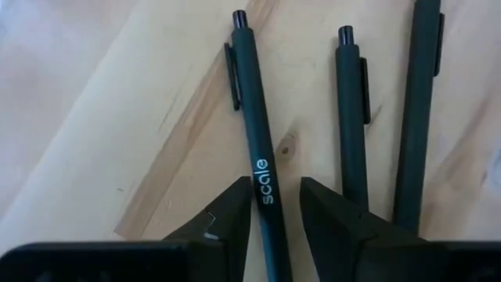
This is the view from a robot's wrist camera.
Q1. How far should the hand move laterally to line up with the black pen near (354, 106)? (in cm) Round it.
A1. 3 centimeters to the right.

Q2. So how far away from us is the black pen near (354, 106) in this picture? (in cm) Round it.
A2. 10 centimeters.

